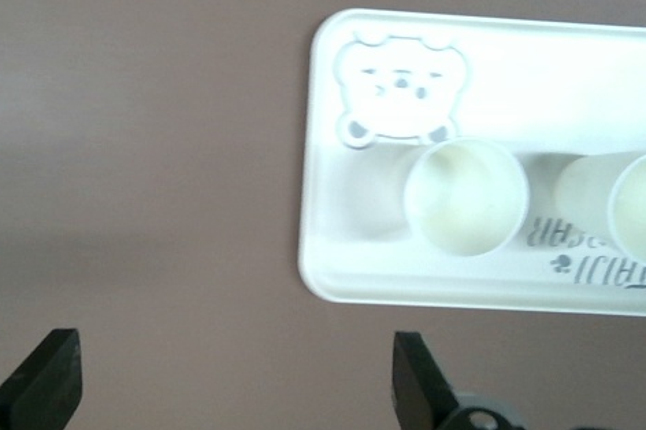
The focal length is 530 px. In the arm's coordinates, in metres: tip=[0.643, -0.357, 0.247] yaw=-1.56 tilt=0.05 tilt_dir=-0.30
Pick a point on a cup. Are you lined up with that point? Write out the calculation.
Cup: at (638, 200)
Where the gripper would land: (252, 228)
Error right in the picture: about 0.272 m
Error up in the picture: about 0.022 m
Picture right, in the arm's axes = (cos(yaw), sin(yaw)) = (cos(-1.56), sin(-1.56)) = (0.011, -1.000)
Picture up, in the arm's axes = (-sin(yaw), cos(yaw)) = (1.000, 0.011)
Move = error right * picture right + error up * picture up = 0.272 * (0.011, -1.000) + 0.022 * (1.000, 0.011) = (0.025, -0.272) m
Target = tip + move = (0.643, -0.357) + (0.025, -0.272) = (0.668, -0.629) m
Distance to move = sqrt(0.025^2 + (-0.272)^2) = 0.273 m
Lined up (within 0.02 m)? 0.273 >= 0.02, so no
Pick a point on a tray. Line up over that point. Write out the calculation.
Tray: at (559, 92)
Where the gripper would land: (252, 228)
Error right in the picture: about 0.238 m
Error up in the picture: about 0.101 m
Picture right, in the arm's axes = (cos(yaw), sin(yaw)) = (cos(-1.56), sin(-1.56)) = (0.011, -1.000)
Picture up, in the arm's axes = (-sin(yaw), cos(yaw)) = (1.000, 0.011)
Move = error right * picture right + error up * picture up = 0.238 * (0.011, -1.000) + 0.101 * (1.000, 0.011) = (0.104, -0.237) m
Target = tip + move = (0.643, -0.357) + (0.104, -0.237) = (0.747, -0.594) m
Distance to move = sqrt(0.104^2 + (-0.237)^2) = 0.259 m
Lined up before the move (within 0.02 m)? 0.259 >= 0.02, so no
